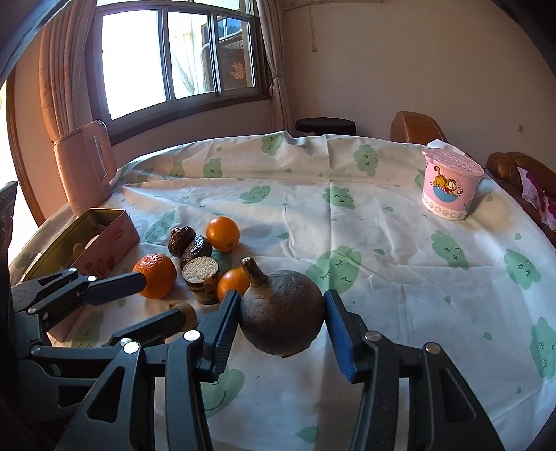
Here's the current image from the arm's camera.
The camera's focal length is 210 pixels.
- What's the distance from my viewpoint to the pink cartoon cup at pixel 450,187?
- 0.214 metres.
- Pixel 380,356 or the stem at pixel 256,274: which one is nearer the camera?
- Pixel 380,356.
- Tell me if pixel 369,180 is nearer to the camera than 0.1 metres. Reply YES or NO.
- NO.
